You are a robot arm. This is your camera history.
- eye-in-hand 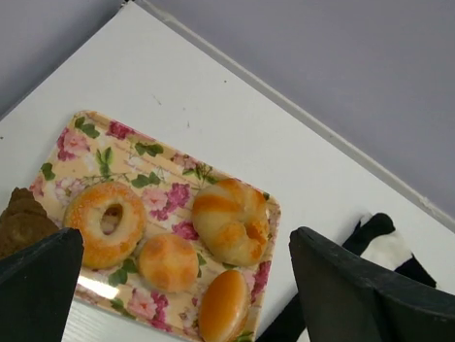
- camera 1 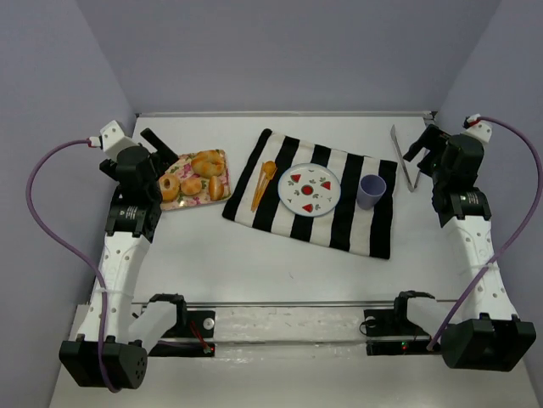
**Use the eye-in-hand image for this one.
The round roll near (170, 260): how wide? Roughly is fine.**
Around 65 mm, I'd say.

